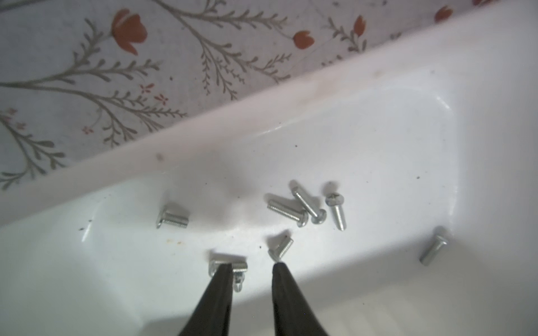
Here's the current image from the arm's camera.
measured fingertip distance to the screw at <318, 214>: 4.4 cm
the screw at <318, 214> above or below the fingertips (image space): above
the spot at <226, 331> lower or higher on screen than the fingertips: lower
